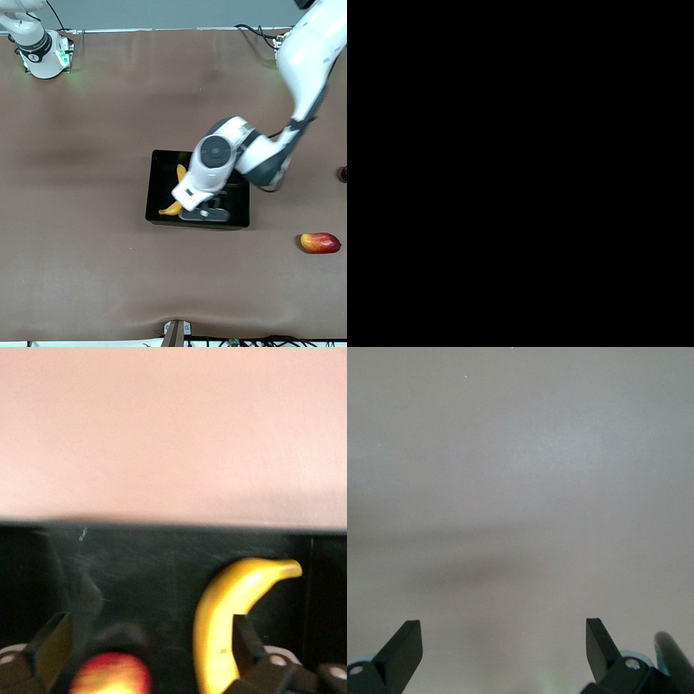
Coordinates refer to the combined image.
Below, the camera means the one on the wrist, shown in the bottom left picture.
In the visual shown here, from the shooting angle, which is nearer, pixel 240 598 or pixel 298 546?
pixel 240 598

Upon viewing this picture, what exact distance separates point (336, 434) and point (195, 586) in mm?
212

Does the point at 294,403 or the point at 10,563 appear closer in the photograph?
the point at 10,563

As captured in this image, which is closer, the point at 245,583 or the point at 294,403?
the point at 245,583

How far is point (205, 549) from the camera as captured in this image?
290mm

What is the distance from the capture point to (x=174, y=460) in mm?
281

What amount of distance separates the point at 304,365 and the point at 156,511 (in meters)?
0.206

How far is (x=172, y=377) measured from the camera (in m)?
0.274

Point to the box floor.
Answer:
(144,557)

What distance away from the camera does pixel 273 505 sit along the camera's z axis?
0.290 m

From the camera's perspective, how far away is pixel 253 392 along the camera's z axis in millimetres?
279

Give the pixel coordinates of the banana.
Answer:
(229, 625)

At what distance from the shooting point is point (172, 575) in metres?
0.291

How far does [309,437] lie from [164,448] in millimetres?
147

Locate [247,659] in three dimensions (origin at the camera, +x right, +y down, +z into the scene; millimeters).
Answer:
(32, 60, 121)

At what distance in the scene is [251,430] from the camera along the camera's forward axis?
282 millimetres

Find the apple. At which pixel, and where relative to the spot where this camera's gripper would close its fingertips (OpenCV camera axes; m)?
(111, 679), offset (-0.040, 0.074, 0.075)

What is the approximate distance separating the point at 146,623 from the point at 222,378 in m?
0.260

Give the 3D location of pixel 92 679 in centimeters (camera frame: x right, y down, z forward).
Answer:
(-7.2, 14.1, 24.4)

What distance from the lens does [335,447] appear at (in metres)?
0.288
